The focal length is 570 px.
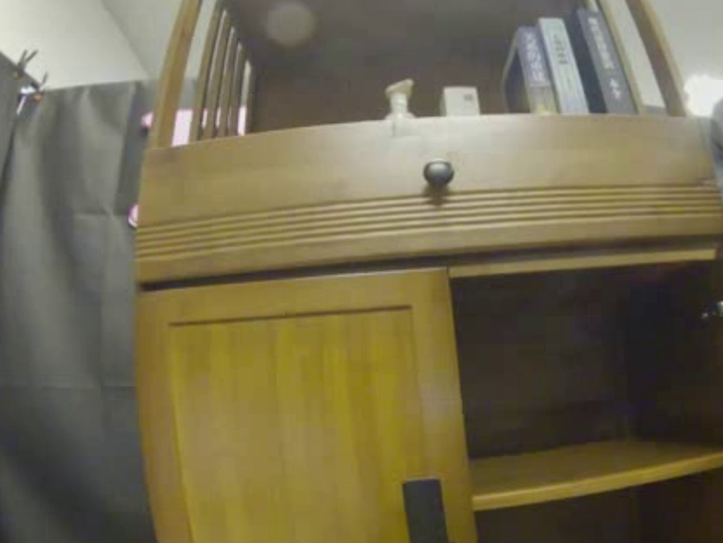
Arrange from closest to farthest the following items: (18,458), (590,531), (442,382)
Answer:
(442,382), (590,531), (18,458)

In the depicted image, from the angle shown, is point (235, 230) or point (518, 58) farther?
point (518, 58)

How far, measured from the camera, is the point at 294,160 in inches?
21.64

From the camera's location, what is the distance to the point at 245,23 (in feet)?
3.138

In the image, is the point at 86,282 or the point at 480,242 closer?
the point at 480,242

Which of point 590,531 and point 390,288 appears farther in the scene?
point 590,531

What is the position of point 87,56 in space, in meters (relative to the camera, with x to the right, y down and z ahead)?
(-1.455, -1.253, 2.442)

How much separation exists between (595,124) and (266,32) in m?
0.714

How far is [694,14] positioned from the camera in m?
2.291

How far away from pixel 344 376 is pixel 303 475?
0.105m

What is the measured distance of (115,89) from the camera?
1446 millimetres

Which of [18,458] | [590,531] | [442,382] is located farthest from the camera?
[18,458]

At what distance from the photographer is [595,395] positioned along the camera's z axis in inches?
31.30

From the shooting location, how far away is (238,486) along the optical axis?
446 mm

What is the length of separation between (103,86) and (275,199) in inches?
50.08

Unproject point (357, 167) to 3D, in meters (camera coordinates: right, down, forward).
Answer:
(-0.006, -0.115, 0.540)

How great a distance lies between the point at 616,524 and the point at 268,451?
0.642 m

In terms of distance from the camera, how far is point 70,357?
43.22 inches

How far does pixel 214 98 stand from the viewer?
0.872m

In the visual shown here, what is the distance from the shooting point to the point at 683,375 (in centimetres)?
57.8

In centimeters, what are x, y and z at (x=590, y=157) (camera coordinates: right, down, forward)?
(22.9, -13.7, 52.5)

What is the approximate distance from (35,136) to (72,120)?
11.6 cm

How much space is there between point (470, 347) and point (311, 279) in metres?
0.405
